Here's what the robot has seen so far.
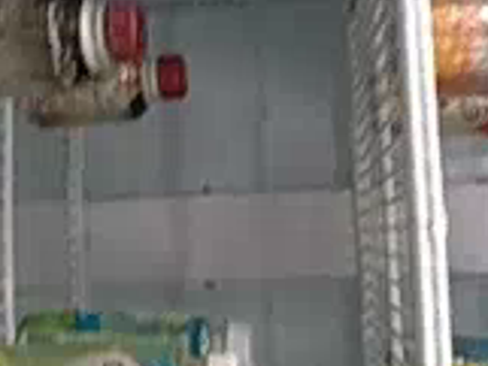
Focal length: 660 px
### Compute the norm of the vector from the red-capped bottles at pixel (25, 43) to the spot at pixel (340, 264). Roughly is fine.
Somewhere around 15 in.

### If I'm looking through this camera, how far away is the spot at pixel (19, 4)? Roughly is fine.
Roughly 14 in from the viewpoint.

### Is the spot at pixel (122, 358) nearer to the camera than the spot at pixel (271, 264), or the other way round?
I'd say the spot at pixel (122, 358).

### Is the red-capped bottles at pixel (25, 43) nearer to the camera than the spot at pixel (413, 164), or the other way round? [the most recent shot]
That's the spot at pixel (413, 164).

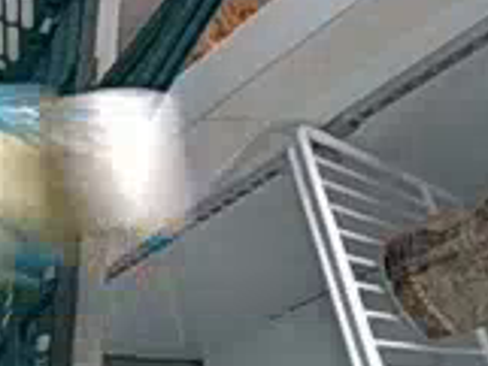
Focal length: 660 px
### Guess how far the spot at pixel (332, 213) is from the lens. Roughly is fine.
Its depth is about 16 in.

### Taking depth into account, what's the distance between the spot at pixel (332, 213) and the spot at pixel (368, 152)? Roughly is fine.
Roughly 3 in.

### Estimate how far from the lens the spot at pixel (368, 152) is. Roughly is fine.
Around 19 in.

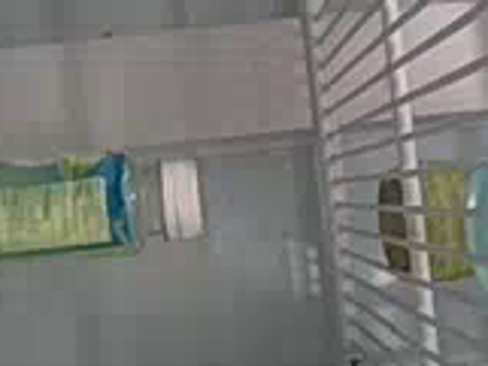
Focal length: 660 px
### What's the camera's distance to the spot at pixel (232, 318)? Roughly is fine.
Estimated at 19 in.

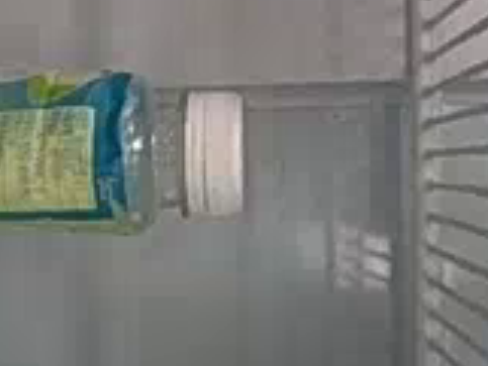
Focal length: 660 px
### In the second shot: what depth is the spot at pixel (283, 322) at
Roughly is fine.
The camera is 31 in from the spot at pixel (283, 322).

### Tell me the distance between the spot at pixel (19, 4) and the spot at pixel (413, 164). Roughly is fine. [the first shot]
roughly 9 in

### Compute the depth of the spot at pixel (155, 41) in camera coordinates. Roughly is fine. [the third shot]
It's 19 in away.

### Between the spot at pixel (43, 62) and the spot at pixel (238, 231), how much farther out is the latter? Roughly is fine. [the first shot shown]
The spot at pixel (238, 231) sits 11 in further back.

